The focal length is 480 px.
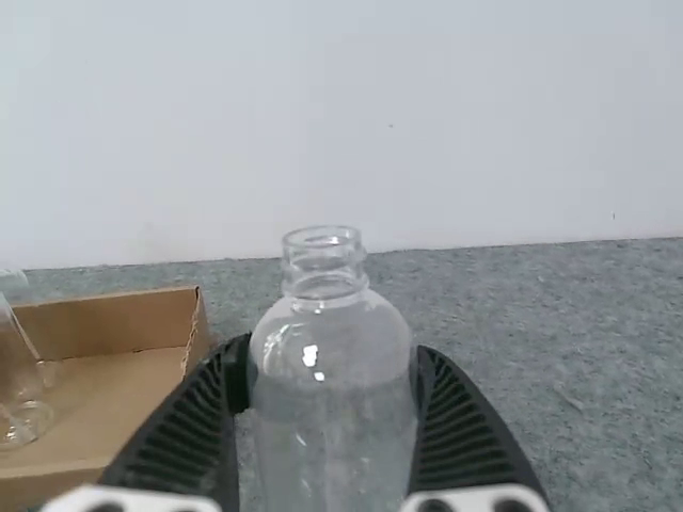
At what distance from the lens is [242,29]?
1.341ft

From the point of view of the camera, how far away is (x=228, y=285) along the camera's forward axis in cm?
47.1

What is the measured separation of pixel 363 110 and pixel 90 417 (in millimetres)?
327

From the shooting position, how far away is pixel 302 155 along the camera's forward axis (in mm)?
461

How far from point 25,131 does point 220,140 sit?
0.189 meters

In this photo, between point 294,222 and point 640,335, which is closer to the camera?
point 640,335

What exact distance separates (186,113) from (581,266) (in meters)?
0.389

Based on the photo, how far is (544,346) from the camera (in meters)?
0.355

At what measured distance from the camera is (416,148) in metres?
0.459

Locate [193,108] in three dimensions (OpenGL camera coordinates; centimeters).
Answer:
(-14.5, 13.7, -44.5)

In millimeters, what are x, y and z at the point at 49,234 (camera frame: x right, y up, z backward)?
(-321, 24, -515)

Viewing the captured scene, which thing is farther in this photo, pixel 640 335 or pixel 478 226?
pixel 478 226

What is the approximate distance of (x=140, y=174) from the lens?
478 mm

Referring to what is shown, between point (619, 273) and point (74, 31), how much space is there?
20.50 inches

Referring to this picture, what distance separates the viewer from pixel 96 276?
1.663 feet

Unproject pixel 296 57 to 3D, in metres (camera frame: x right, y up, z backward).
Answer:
(-0.048, 0.174, -0.419)

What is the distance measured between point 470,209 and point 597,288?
14.0 centimetres

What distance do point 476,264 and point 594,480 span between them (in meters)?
0.226

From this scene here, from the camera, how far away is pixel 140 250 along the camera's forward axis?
0.517m

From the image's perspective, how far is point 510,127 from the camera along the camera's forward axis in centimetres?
44.9
